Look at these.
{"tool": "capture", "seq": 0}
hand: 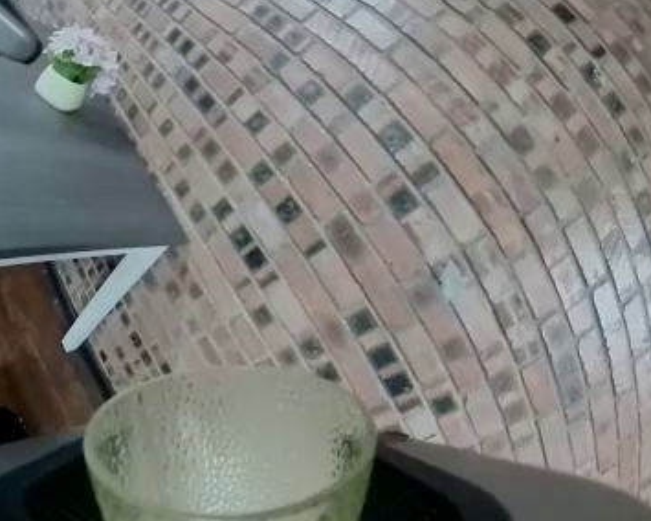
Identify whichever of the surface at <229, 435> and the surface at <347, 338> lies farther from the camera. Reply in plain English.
The surface at <347, 338> is farther.

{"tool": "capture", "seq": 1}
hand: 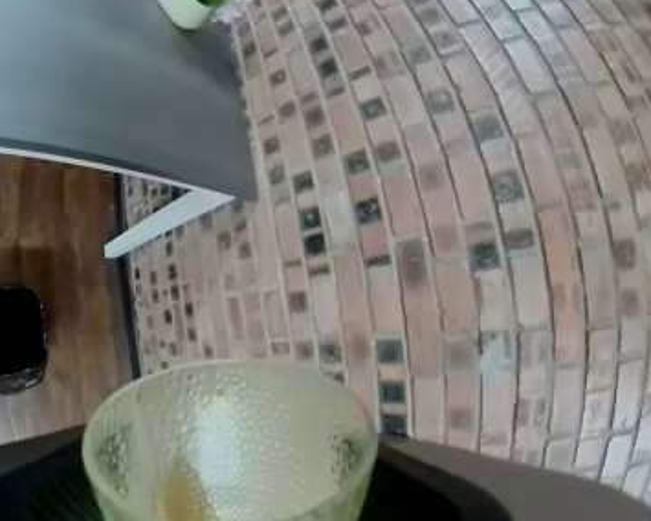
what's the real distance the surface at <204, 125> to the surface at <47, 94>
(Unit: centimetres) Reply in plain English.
roughly 31.7 cm

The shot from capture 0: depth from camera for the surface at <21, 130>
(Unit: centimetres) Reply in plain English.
Around 30.5 cm.

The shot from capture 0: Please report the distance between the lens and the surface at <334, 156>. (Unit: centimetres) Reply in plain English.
The depth is 53.2 cm.

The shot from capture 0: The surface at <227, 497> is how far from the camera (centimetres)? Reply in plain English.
Roughly 9.7 cm.

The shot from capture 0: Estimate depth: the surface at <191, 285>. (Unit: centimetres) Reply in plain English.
The depth is 62.2 cm.

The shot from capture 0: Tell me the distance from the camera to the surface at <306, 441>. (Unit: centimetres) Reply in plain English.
It's about 10.5 cm away.

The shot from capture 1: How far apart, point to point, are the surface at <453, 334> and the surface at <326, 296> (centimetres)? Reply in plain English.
Approximately 24.5 cm.

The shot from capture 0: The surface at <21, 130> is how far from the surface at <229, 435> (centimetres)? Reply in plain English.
66.5 cm or so.

